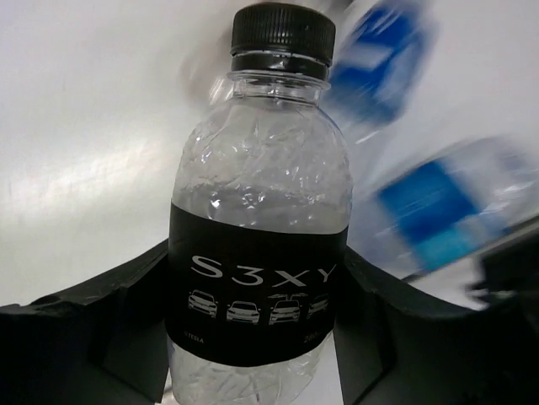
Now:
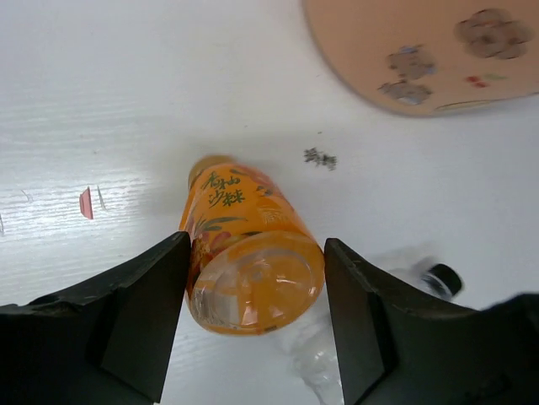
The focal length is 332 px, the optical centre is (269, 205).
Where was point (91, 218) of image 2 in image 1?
out of view
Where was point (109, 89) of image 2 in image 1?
out of view
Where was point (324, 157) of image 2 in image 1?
out of view
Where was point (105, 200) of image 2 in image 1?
out of view
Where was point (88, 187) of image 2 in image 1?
out of view
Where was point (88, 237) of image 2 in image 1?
out of view
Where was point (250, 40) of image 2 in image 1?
out of view
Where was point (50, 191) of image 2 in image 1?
out of view
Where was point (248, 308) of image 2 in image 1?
out of view
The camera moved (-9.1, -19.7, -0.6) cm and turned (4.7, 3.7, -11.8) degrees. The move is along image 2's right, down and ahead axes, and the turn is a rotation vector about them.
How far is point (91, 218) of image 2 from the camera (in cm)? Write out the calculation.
Same point in image 1: out of view, so can't triangulate
Depth ≈ 23.4 cm
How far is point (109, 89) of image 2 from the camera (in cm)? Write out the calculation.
Same point in image 1: out of view, so can't triangulate
Depth ≈ 23.2 cm
